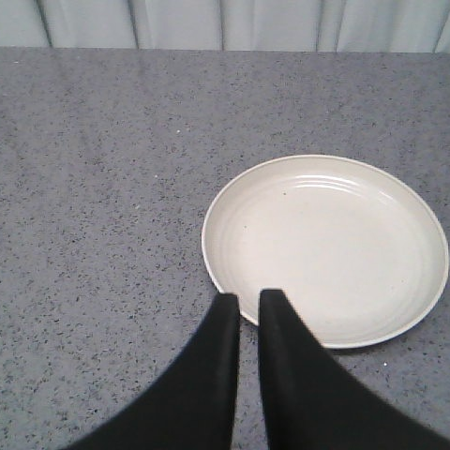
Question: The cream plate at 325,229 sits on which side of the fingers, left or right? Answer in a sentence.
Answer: Relative to the gripper, the cream plate at 325,229 is on the right.

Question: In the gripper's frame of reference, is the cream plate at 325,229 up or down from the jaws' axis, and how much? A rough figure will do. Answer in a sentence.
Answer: In the tool frame, the vertical correction needed to align with the cream plate at 325,229 is 10 centimeters down.

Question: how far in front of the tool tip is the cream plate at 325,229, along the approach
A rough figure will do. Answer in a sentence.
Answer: In the gripper's forward direction, the gap from the tips to the cream plate at 325,229 measures 27 centimeters.

